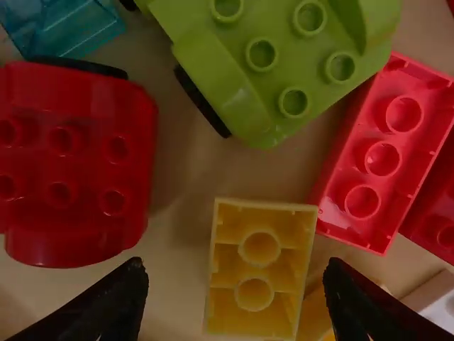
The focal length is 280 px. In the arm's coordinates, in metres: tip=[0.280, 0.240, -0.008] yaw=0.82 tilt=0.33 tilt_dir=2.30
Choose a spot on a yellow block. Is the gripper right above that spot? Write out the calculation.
Yellow block: pixel (259, 250)
Going straight down, the gripper lands at: (234, 273)
Error right in the image ≈ 0.008 m
Error up in the image ≈ 0.010 m
Image right, in the arm's axes = (cos(yaw), sin(yaw)) = (cos(0.82), sin(0.82)) = (0.682, 0.731)
Image up, in the arm's axes = (-sin(yaw), cos(yaw)) = (-0.731, 0.682)
Move = error right * image right + error up * image up = 0.008 * (0.682, 0.731) + 0.010 * (-0.731, 0.682) = (-0.002, 0.013) m
New position = tip + move = (0.280, 0.240) + (-0.002, 0.013) = (0.278, 0.253) m
Length of the move = sqrt((-0.002)^2 + 0.013^2) = 0.013 m
Lined up (within 0.02 m)? 0.013 < 0.02, so yes
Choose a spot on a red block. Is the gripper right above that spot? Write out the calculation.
Red block: pixel (382, 156)
Going straight down, the gripper lands at: (234, 273)
Error right in the image ≈ 0.054 m
Error up in the image ≈ 0.040 m
Image right, in the arm's axes = (cos(yaw), sin(yaw)) = (cos(0.82), sin(0.82)) = (0.682, 0.731)
Image up, in the arm's axes = (-sin(yaw), cos(yaw)) = (-0.731, 0.682)
Move = error right * image right + error up * image up = 0.054 * (0.682, 0.731) + 0.040 * (-0.731, 0.682) = (0.008, 0.067) m
New position = tip + move = (0.280, 0.240) + (0.008, 0.067) = (0.288, 0.307) m
Length of the move = sqrt(0.008^2 + 0.067^2) = 0.067 m
Lined up (within 0.02 m)? 0.067 >= 0.02, so no
